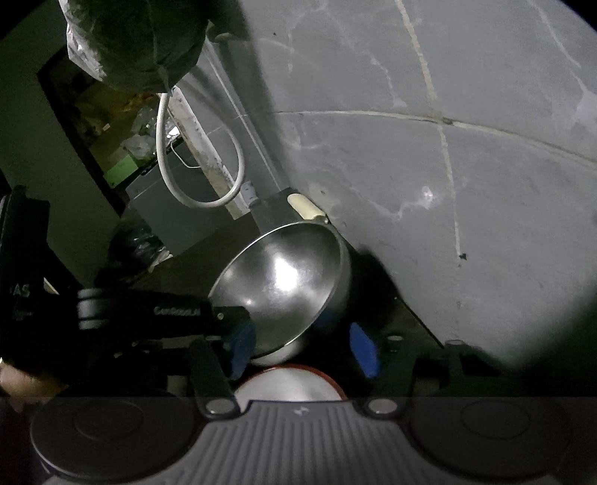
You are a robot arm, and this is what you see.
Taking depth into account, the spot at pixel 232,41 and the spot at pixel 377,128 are 23 cm apart.
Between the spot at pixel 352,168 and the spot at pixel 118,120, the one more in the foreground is the spot at pixel 352,168.
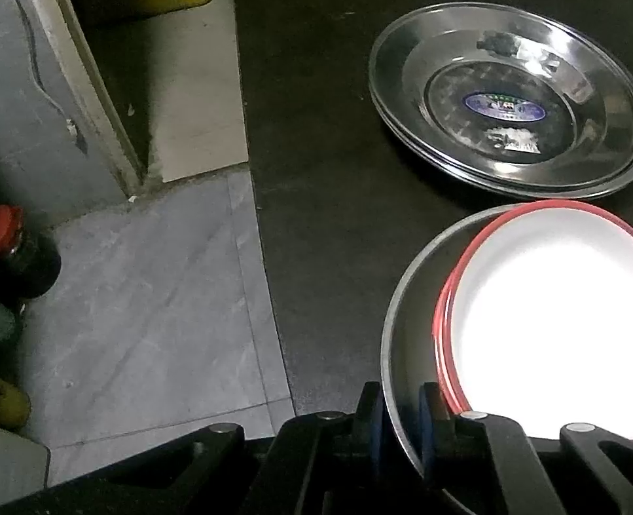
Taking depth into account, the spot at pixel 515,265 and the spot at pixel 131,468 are 13 cm apart.
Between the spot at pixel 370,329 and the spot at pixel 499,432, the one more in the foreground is the spot at pixel 499,432.
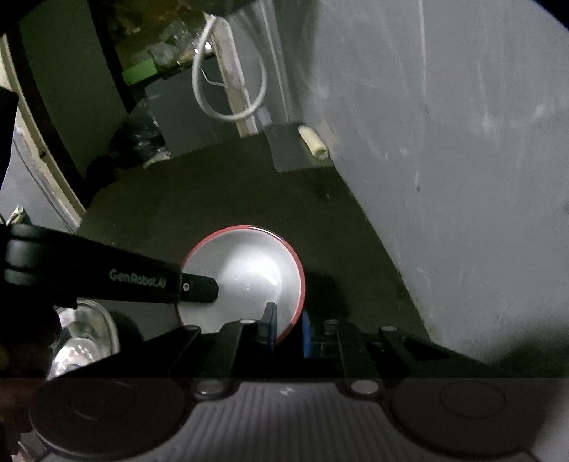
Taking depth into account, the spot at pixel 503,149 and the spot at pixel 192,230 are 32 cm apart.
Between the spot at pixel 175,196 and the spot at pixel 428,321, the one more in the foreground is the spot at pixel 428,321.
